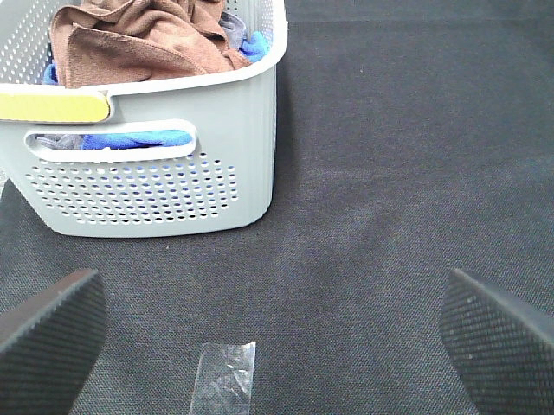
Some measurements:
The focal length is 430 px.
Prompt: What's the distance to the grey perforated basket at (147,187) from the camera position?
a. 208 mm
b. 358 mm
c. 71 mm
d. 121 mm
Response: b. 358 mm

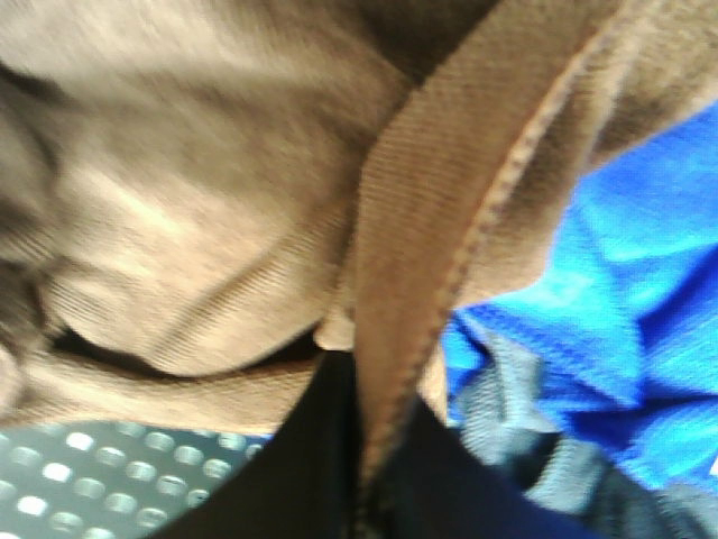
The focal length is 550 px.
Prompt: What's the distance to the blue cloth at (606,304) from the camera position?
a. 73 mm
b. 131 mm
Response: b. 131 mm

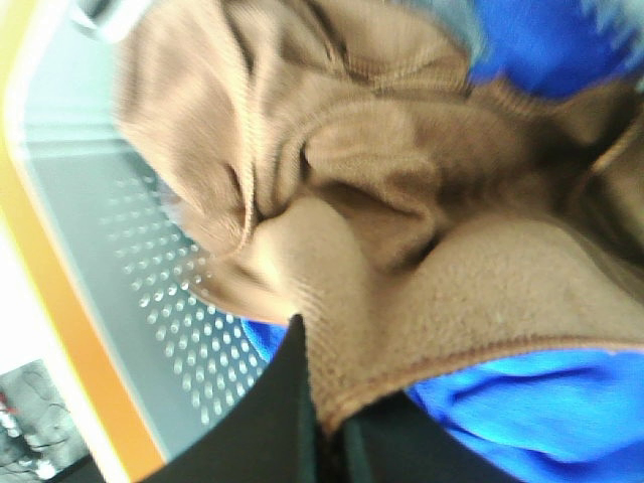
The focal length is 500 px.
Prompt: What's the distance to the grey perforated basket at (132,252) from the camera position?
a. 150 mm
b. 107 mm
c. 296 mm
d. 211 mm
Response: c. 296 mm

